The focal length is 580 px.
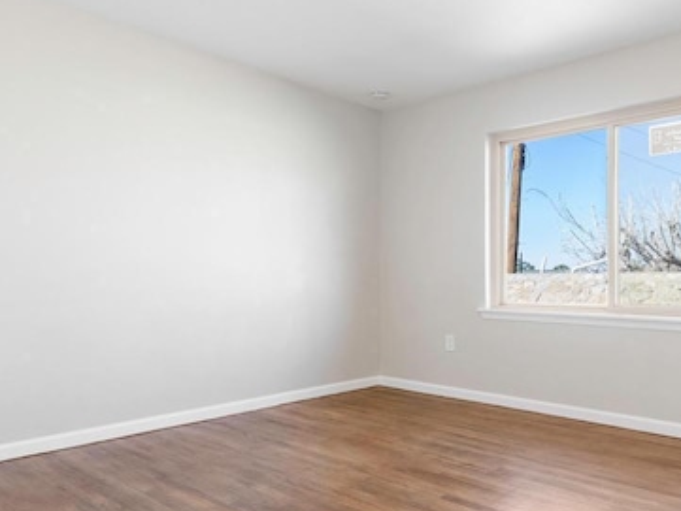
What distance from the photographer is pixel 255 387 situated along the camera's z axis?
4.40 meters

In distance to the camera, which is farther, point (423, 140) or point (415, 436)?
point (423, 140)

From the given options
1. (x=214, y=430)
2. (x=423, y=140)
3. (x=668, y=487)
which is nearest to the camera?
(x=668, y=487)

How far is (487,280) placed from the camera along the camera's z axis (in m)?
4.49

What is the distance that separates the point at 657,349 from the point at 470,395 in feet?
5.02

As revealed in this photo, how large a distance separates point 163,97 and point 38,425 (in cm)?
212

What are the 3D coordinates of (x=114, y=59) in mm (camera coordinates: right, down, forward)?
(-1353, -1189, 3771)

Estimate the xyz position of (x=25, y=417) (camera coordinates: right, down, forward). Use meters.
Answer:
(-1.70, 0.90, 3.39)

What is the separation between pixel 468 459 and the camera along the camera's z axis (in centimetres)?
303

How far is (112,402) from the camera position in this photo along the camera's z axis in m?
3.71

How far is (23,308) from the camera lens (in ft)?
11.1

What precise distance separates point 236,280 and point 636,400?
2862 millimetres

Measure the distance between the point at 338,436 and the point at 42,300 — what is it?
6.08 feet

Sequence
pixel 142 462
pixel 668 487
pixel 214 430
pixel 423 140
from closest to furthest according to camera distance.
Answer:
pixel 668 487, pixel 142 462, pixel 214 430, pixel 423 140

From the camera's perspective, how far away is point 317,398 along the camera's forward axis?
4.71 m

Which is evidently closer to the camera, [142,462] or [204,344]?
[142,462]

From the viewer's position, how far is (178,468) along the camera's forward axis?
3055 millimetres

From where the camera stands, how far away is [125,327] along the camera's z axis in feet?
12.4

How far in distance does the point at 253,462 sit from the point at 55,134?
7.07ft

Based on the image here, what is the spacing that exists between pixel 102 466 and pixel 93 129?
6.35ft

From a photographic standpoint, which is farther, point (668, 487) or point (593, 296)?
point (593, 296)

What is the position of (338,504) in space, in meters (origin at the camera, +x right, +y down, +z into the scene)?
(0.00, 1.07, 2.47)

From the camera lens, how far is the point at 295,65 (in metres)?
4.31
